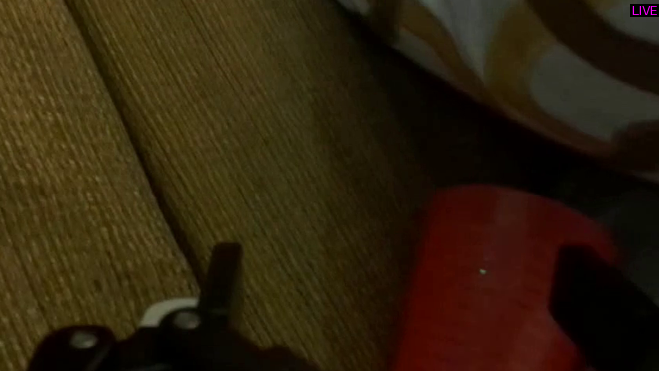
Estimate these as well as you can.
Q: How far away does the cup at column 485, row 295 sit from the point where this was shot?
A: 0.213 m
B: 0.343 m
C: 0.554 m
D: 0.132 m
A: A: 0.213 m
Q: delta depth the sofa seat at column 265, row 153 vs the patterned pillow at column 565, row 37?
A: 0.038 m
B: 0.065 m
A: B: 0.065 m
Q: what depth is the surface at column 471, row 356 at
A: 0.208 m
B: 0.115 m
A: A: 0.208 m
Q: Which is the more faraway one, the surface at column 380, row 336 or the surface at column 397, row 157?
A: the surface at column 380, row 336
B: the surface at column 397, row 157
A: B: the surface at column 397, row 157
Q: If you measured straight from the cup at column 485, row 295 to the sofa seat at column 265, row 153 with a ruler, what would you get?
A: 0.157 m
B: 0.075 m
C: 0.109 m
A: C: 0.109 m
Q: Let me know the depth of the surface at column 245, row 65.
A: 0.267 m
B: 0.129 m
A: A: 0.267 m
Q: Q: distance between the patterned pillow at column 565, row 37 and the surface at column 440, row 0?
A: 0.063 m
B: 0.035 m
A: A: 0.063 m
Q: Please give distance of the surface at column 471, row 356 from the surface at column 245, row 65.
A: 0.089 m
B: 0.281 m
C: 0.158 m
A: C: 0.158 m
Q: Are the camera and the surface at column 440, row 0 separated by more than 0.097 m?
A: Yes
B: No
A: A: Yes
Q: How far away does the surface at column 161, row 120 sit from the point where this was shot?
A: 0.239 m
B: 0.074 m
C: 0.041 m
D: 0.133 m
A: A: 0.239 m
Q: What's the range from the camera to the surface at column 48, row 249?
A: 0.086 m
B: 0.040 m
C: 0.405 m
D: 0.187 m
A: D: 0.187 m
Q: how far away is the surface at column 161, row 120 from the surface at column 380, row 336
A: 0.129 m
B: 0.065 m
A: A: 0.129 m
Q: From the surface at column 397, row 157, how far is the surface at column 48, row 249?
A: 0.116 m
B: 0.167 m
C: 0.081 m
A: B: 0.167 m
